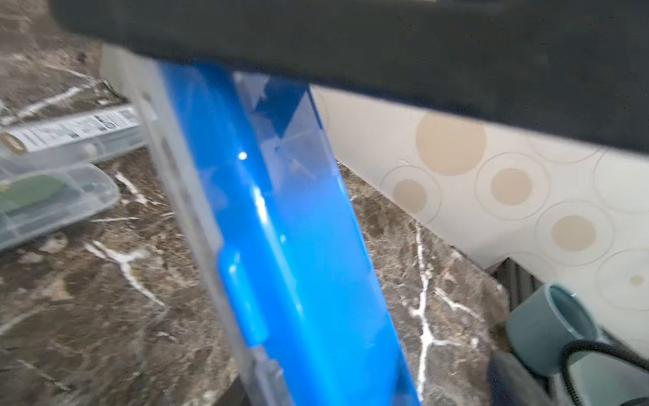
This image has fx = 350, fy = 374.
Operator: how far between the point at [647, 206] and the point at [17, 25]
Measure in cm. Write numbers in words.
Robot: seventy-eight centimetres
Operator: Is the gap between the camera and the point at [572, 173] smaller than 90 centimetres?
Robot: yes
Operator: Give me the range from the camera to the point at [43, 172]. Measure in cm. Write numbers in words.
Robot: twenty-nine centimetres
Operator: Which sits closer to the camera, the point at [647, 206] or the point at [155, 295], in this frame?
Robot: the point at [155, 295]
Operator: Is the point at [17, 25] nearer to the point the photo was taken from than the point at [166, 6]?
Robot: no
Operator: How far apart are the point at [572, 173] and the point at [43, 172] in real space, point to point (cm)? Write numbers in words.
Robot: fifty-seven centimetres
Operator: Need depth of the point at [401, 315] from the camera. Measure in cm. Write numbers in words.
Robot: thirty-six centimetres
